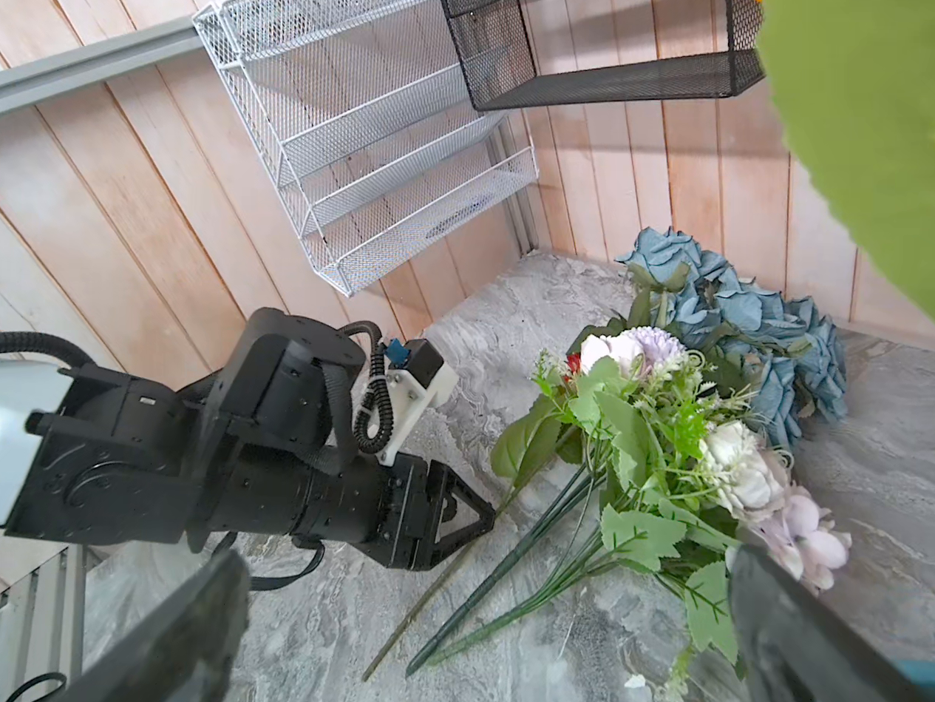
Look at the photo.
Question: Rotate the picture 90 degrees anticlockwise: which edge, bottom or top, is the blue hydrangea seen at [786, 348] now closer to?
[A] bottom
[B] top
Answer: [B] top

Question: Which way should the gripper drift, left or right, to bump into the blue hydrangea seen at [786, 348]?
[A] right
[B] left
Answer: [A] right

